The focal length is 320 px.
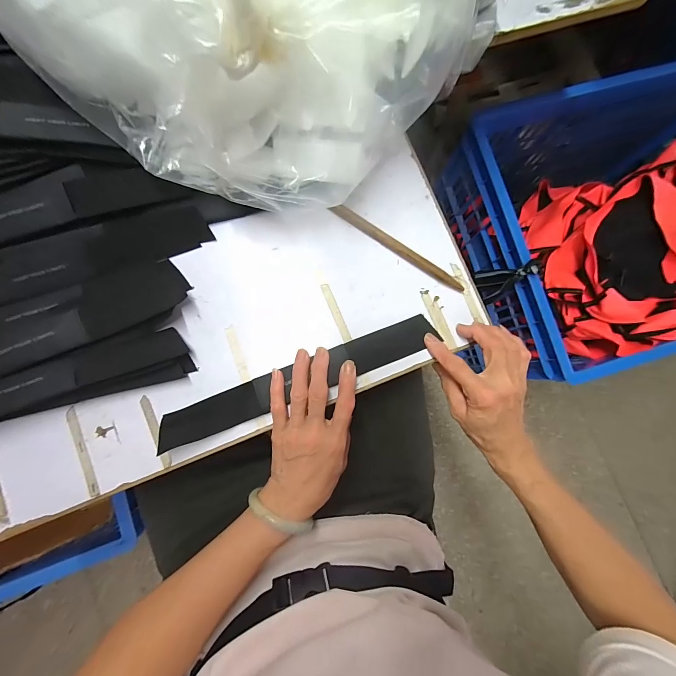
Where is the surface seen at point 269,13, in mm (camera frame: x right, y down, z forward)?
(-50, -237, 237)

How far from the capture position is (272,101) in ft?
0.989

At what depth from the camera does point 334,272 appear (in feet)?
1.211

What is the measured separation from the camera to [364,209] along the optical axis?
1.251ft

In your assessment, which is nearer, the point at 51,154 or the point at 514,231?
the point at 51,154

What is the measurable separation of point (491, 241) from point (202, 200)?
0.683m

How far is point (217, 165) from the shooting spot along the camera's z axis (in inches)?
11.86

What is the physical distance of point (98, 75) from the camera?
27.4 cm

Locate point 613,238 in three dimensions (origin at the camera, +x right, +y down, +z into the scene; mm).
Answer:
(578, -210, 681)

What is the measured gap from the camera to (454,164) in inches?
32.89

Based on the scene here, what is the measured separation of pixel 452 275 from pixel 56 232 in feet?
1.383

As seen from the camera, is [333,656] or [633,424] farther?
[633,424]

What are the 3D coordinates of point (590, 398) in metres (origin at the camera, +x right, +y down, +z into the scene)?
(0.881, 0.212, 1.132)

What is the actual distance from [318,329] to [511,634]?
4.116 feet

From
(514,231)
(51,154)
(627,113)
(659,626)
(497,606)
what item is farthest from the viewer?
(497,606)

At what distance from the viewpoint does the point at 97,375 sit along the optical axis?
0.310 m

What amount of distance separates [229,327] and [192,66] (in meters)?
0.226

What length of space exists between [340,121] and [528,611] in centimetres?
137.3

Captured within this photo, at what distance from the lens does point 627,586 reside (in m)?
0.278

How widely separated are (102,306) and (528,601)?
4.449 feet

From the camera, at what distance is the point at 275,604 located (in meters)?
0.299

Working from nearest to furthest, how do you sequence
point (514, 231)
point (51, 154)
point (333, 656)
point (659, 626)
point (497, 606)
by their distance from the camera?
point (333, 656)
point (659, 626)
point (51, 154)
point (514, 231)
point (497, 606)

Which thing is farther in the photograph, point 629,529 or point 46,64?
point 629,529
